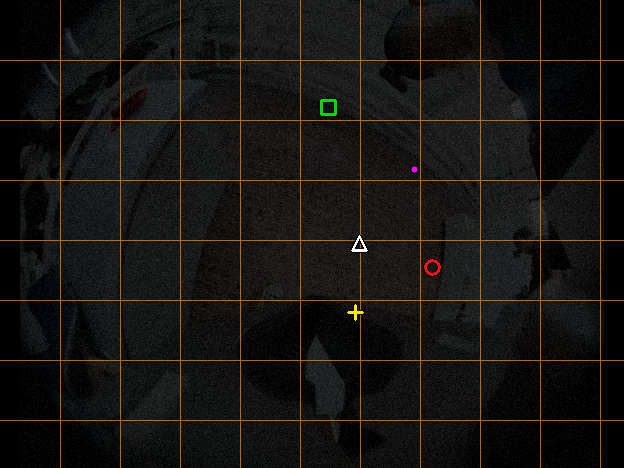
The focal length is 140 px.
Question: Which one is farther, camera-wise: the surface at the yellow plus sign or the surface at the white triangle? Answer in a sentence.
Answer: Of the pair the surface at the yellow plus sign and the surface at the white triangle, the one farther out is the surface at the white triangle.

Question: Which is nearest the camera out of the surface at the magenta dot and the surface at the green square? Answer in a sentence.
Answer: Of the surface at the magenta dot and the surface at the green square, the shallower in depth is the surface at the green square.

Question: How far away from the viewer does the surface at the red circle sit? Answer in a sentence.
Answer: The estimated depth of the surface at the red circle from the camera is 1.157 m.

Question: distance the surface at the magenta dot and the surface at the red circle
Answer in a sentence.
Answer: The distance of the surface at the magenta dot from the surface at the red circle is about 1.066 m.

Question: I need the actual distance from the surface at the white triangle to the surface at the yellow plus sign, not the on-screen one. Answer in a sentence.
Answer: distance from the surface at the white triangle to the surface at the yellow plus sign is roughly 0.913 m

